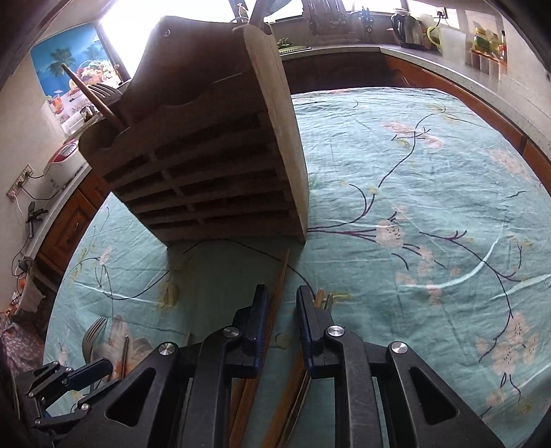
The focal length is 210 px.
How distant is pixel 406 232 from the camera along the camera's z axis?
124 mm

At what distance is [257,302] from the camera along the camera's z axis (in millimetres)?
100

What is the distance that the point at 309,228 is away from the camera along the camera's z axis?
149 mm

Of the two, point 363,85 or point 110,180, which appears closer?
point 110,180

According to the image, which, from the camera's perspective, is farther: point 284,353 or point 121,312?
point 121,312

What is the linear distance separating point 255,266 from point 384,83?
111.2 centimetres

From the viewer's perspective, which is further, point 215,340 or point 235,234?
point 235,234

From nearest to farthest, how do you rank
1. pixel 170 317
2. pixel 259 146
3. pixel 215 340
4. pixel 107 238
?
pixel 215 340 < pixel 259 146 < pixel 170 317 < pixel 107 238

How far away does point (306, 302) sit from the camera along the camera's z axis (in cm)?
9.9

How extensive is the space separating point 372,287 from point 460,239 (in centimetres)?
7.7

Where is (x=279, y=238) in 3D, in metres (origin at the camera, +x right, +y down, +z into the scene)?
(0.000, 0.002, 0.150)

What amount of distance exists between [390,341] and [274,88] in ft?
0.458

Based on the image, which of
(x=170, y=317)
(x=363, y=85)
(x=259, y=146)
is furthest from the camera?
(x=363, y=85)

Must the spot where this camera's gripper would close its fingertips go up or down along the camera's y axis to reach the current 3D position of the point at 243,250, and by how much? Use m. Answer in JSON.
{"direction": "up", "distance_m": 0.026}

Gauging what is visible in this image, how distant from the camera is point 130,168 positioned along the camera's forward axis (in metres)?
0.104

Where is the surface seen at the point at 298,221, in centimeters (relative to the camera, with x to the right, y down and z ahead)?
(1.2, -0.9, 12.9)

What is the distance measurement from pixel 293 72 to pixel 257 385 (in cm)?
111.2

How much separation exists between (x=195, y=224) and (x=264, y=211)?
55 millimetres

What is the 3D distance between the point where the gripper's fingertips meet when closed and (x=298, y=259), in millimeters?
25

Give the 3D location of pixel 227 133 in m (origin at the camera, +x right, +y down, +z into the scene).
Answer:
(-0.023, -0.046, 0.085)

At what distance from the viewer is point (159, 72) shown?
7.0 centimetres

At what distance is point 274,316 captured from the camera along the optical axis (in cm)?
11.8

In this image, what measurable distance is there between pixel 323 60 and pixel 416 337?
42.64 inches

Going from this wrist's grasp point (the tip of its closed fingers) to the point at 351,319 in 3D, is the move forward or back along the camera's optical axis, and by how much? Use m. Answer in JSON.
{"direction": "back", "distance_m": 0.025}

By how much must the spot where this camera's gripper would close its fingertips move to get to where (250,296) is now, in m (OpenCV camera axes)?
(-0.020, 0.002, 0.000)

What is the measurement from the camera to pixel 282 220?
0.130 meters

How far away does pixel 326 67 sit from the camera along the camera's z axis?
0.743 meters
